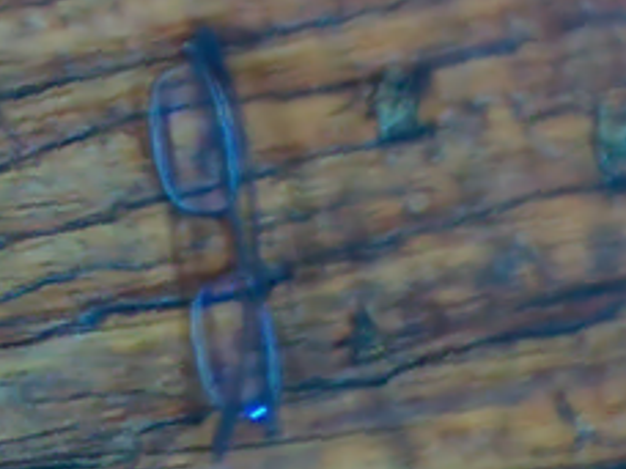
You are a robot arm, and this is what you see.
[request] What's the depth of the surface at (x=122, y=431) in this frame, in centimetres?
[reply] 40.4 centimetres
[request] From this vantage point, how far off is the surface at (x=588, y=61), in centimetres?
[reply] 43.2 centimetres
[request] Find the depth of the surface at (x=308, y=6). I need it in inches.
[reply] 16.5 inches
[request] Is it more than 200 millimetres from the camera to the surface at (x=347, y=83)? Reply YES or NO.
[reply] YES
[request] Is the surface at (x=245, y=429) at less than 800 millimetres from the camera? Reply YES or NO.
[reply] YES
